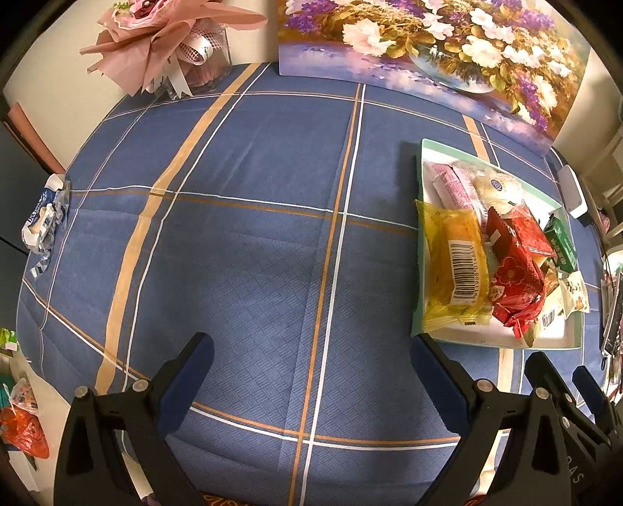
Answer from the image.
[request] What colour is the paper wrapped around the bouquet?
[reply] Dusty pink
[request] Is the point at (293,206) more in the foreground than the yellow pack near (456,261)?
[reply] No
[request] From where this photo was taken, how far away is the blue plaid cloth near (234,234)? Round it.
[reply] 23 centimetres
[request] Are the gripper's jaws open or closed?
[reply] The jaws are open, with wide gaps between the fingers.
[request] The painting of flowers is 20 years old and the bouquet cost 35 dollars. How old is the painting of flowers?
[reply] The painting of flowers is 20 years old.
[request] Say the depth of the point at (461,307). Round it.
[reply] 15 centimetres
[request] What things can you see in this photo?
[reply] There is a table with a checked cloth, a tray of packaged items, a wrapped bouquet, a flower painting, a crumpled wrapper and black gripper arms.
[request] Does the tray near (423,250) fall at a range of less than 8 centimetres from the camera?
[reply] No
